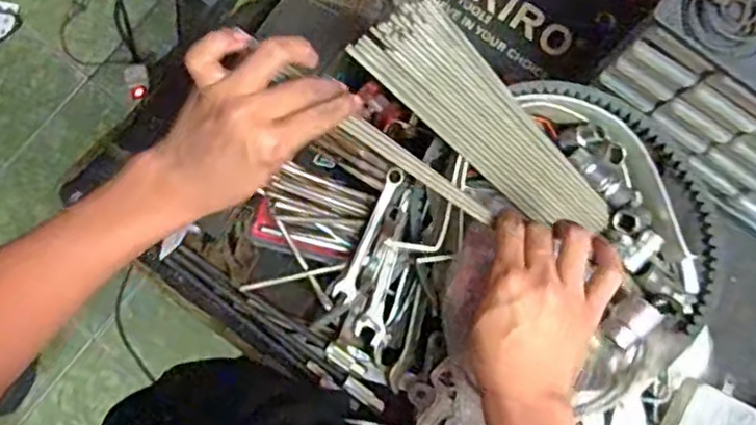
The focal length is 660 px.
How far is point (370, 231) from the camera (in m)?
0.58
